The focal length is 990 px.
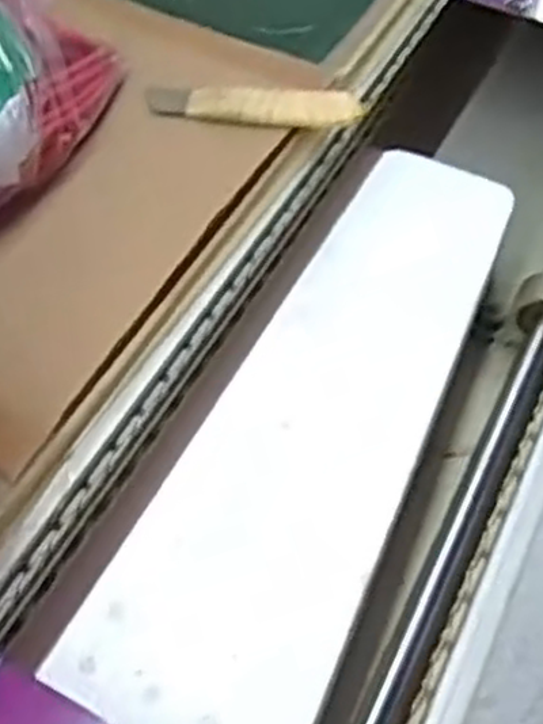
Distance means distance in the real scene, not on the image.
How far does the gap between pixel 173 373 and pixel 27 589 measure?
0.104 metres

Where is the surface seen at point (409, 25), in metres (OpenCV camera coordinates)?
(0.081, -0.199, 0.566)

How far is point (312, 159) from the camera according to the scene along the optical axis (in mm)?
492

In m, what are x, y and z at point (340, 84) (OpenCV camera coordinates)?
(0.037, -0.149, 0.519)

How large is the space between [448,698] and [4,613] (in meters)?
0.155

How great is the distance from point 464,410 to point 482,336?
5.1 cm

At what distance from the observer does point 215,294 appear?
44.1 cm

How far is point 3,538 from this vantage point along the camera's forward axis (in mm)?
363

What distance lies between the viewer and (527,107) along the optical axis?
0.674 meters

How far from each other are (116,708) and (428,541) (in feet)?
0.544

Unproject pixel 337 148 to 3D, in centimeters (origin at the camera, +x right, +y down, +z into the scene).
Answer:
(3.5, -11.2, 50.9)

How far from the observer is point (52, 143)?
448 millimetres

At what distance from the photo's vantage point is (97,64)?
47.3 cm

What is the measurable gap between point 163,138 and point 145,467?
164mm

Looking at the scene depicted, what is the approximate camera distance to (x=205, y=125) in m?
0.484

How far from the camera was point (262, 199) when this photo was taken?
466 mm

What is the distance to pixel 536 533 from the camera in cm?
37.3
